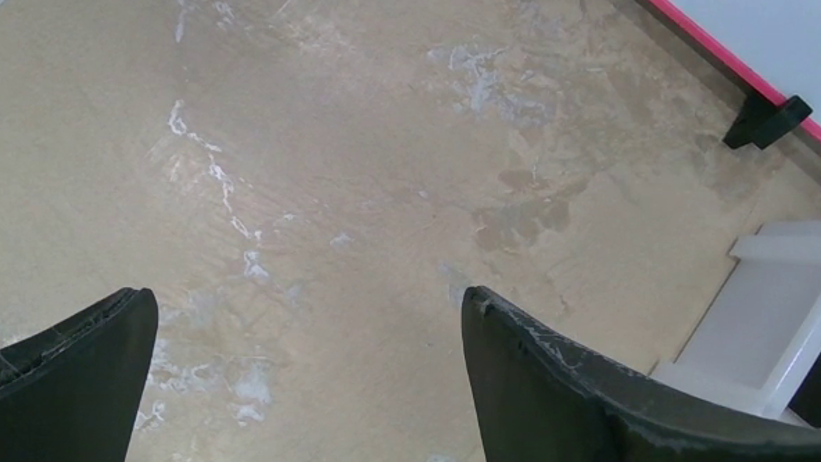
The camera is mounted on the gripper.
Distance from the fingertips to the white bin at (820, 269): 27.8 cm.
